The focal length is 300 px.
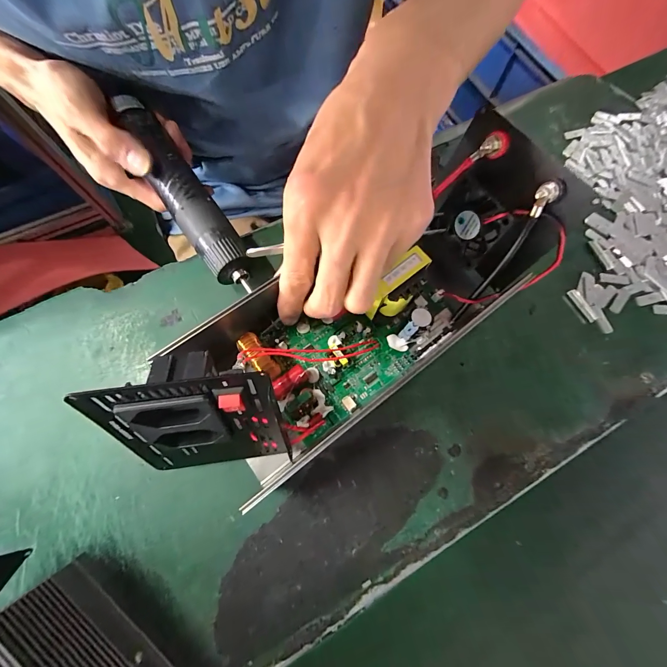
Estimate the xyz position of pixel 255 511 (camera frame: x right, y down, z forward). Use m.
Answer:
(-0.052, 0.120, 0.205)

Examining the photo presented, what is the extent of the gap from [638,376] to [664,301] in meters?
0.076

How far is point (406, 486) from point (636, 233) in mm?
306

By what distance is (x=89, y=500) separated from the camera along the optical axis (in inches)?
7.98

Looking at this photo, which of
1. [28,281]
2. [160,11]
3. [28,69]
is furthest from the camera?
[28,281]

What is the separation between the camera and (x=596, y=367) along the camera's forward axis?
23.8 cm

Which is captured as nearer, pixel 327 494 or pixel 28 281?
pixel 327 494

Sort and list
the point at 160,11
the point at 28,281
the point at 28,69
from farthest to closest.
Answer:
the point at 28,281 → the point at 28,69 → the point at 160,11

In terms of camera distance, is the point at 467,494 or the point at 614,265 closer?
the point at 467,494

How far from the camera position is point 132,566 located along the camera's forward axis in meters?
0.195

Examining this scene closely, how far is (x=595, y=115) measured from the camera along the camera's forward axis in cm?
30.9

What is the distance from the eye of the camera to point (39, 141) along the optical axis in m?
0.715

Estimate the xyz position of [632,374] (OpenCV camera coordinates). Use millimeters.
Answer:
(234, 32, 238)

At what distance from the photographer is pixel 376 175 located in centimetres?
14.6

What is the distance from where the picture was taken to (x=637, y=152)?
0.299 m

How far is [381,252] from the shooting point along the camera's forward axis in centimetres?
15.9

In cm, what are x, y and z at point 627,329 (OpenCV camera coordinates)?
(24.1, -0.4, 24.9)

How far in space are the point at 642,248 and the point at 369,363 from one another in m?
0.274

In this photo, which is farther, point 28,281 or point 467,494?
point 28,281

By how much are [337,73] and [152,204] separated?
7.78 inches

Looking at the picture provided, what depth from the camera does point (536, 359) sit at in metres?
0.240

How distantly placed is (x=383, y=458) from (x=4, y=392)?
279 millimetres

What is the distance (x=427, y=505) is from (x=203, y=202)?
0.272 metres
